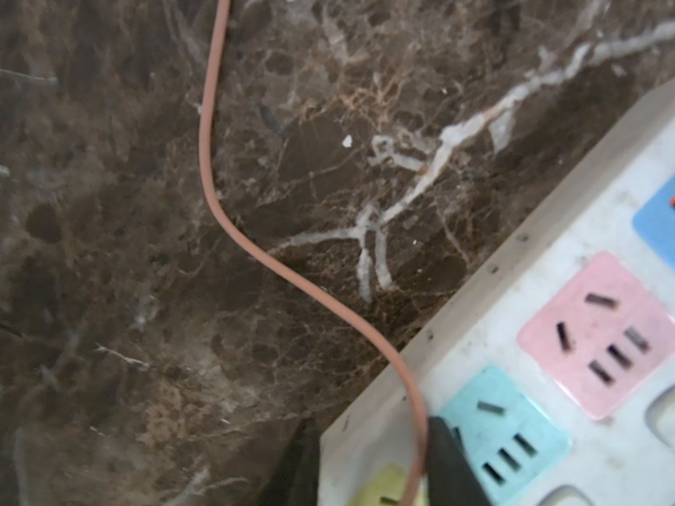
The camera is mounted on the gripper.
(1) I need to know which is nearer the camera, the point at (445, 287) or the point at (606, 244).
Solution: point at (606, 244)
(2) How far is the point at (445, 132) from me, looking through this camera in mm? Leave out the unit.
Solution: 115
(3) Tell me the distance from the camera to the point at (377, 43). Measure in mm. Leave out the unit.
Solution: 116
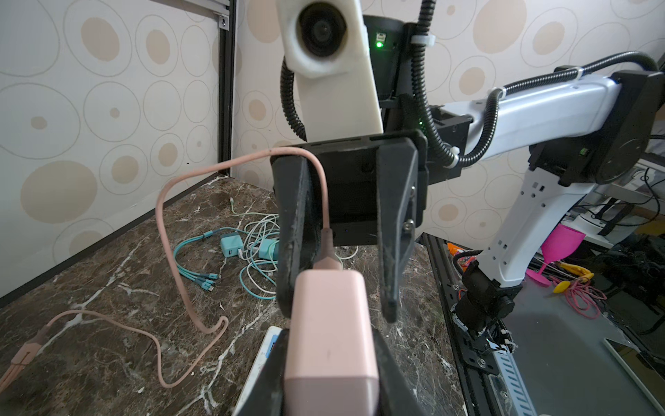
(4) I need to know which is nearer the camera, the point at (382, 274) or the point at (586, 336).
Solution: point at (382, 274)
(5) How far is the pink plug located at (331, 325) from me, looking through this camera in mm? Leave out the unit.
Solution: 72
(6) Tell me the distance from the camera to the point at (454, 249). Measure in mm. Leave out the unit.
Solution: 693
